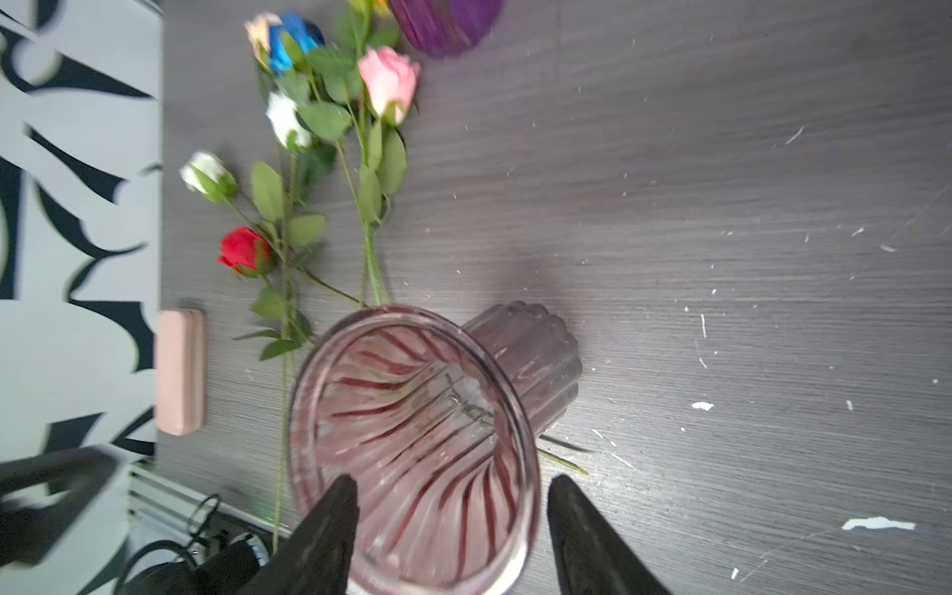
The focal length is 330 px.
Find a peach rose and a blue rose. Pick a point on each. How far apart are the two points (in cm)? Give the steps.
Peach rose: at (388, 71), depth ≈ 31.5 cm
Blue rose: at (305, 33), depth ≈ 34.7 cm
Gap across the image ≈ 10.8 cm
Depth gap = 34.7 - 31.5 = 3.2 cm
Distance = √(gap across the image² + depth gap²) = √(10.8² + 3.2²) = 11.3 cm
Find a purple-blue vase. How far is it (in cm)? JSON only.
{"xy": [444, 26], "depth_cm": 28.3}
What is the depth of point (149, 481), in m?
0.54
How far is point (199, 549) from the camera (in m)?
0.47
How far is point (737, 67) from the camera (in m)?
0.25
